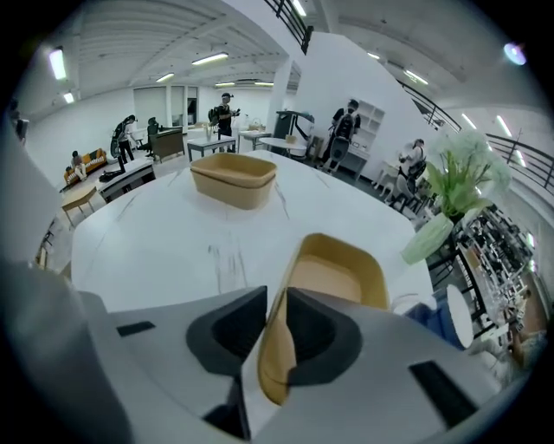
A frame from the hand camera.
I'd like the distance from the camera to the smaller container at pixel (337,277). 147 mm
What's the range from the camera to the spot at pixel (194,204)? 220 mm
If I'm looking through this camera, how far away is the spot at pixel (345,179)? 2903 mm
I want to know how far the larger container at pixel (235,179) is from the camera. 198 mm
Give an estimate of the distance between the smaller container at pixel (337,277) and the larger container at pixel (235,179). 206 mm
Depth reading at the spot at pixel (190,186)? 258 mm
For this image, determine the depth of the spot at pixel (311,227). 240 mm
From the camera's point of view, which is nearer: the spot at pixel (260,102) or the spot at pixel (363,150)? The spot at pixel (363,150)
